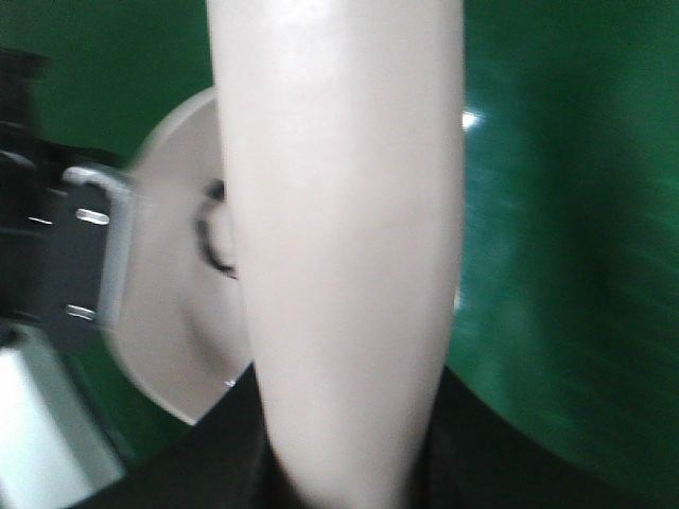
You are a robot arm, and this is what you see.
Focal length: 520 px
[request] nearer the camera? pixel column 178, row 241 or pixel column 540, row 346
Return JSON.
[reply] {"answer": "pixel column 540, row 346"}
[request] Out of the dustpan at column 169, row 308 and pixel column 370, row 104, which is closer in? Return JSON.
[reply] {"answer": "pixel column 370, row 104"}
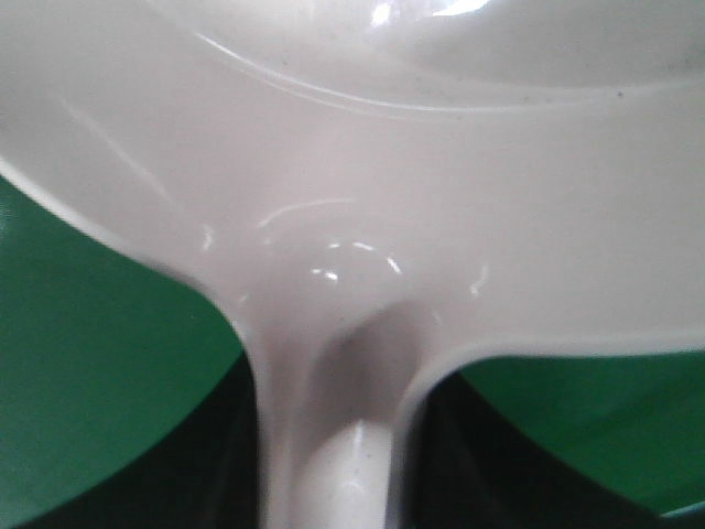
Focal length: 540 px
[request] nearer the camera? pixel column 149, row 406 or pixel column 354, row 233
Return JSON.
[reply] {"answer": "pixel column 354, row 233"}
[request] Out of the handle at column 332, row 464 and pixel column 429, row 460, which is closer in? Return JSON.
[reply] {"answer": "pixel column 429, row 460"}
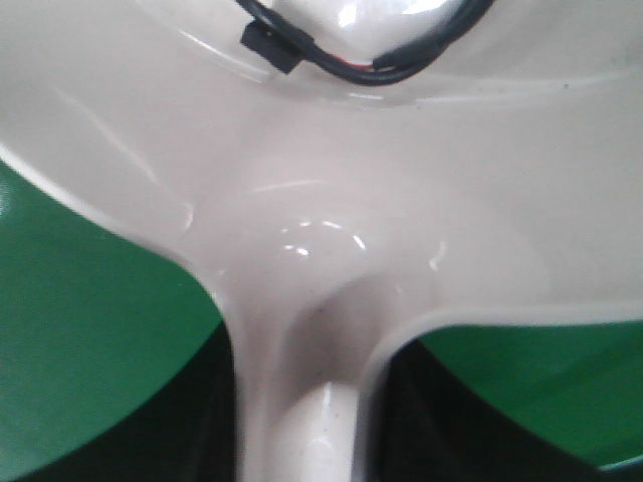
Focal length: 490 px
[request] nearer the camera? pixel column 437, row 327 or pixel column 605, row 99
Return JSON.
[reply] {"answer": "pixel column 605, row 99"}
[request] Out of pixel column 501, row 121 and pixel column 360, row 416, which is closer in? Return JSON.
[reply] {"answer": "pixel column 360, row 416"}
